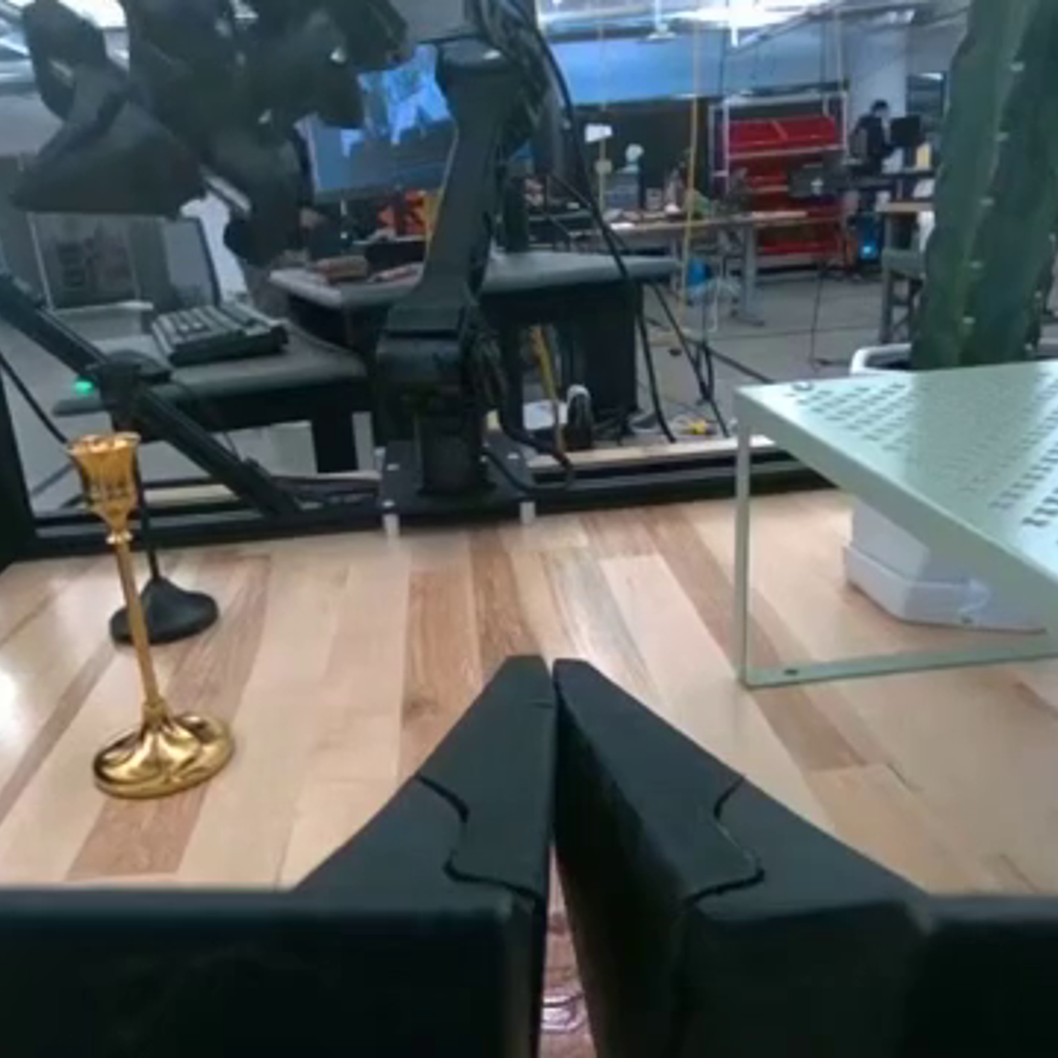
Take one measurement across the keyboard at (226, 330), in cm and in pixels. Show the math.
Actual span ≈ 15.8 cm
Edges: (158, 341), (281, 323)
Span in the image = √((281 − 158)² + (341 − 323)²) = 124 px
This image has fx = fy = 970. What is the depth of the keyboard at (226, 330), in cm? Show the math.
Distance = focal length × actual span / span in the image = 970 × 15.8 / 124 = 123.6 cm
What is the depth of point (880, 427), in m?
0.356
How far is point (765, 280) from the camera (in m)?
4.504
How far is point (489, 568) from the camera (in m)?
0.663
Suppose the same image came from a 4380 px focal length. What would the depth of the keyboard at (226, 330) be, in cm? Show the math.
Distance = focal length × actual span / span in the image = 4380 × 15.8 / 124 = 558.1 cm
